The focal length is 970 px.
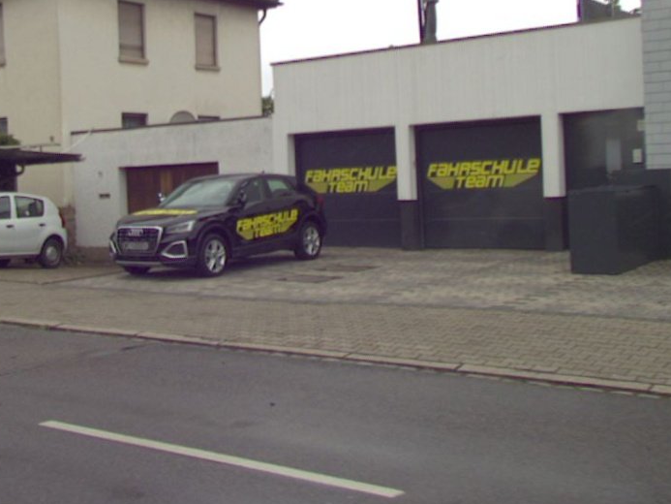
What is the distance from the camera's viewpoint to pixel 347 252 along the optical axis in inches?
739

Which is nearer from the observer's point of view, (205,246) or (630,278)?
(630,278)

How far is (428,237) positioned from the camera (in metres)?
17.9

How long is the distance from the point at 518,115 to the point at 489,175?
124 centimetres

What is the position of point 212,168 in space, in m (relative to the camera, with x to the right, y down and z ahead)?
(-2.64, -1.74, 20.48)

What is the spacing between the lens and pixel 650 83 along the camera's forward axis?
1506 cm

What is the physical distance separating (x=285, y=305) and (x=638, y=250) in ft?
16.5

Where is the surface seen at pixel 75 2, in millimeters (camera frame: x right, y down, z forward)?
(-6279, -5835, 22435)

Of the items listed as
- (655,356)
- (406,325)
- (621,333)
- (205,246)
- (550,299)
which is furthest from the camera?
(205,246)

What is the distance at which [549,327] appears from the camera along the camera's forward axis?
951cm

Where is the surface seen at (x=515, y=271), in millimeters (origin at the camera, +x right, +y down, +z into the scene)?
(2459, 256, 13938)

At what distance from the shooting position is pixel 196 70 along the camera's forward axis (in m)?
26.3

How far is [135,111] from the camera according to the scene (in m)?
24.3

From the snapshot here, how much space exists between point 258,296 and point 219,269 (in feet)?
7.09

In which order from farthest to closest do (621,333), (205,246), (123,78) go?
(123,78) → (205,246) → (621,333)

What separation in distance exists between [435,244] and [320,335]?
27.8 ft

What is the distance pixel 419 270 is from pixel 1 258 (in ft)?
27.4

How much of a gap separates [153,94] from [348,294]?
14.2 m

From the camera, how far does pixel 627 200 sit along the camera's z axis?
13.1 m

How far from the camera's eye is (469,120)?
55.7 ft

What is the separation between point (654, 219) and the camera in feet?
47.6

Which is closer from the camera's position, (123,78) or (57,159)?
(57,159)

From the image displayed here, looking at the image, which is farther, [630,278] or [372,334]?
[630,278]
